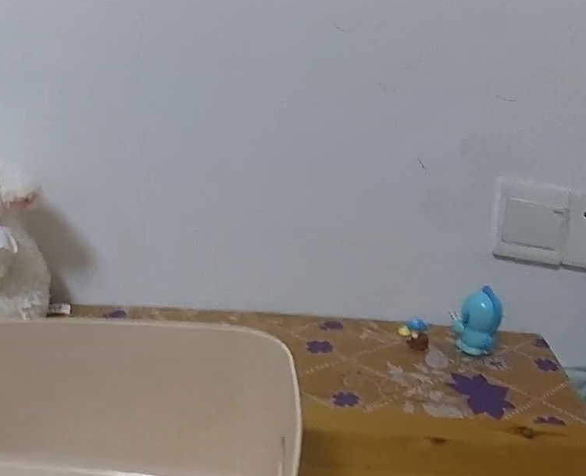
1. Which of these two is further from the camera: the spot at pixel 483,402, the spot at pixel 16,435?
The spot at pixel 483,402.
2. Which of these two is further from the camera: the spot at pixel 552,396, the spot at pixel 172,170?
The spot at pixel 172,170.
3. Which of these two is further from the camera: the spot at pixel 269,254, the spot at pixel 541,463?
The spot at pixel 269,254.
4. Where along the depth axis is the spot at pixel 254,316, counting from the camera? (in centimeters)
66.8cm.
5. Distance, the spot at pixel 172,170 to the spot at pixel 552,396? (in centimeters)
46.3cm.
